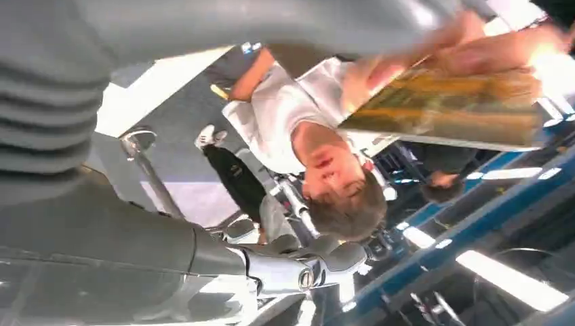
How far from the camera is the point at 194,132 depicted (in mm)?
2387

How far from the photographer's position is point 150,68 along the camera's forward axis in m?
0.494
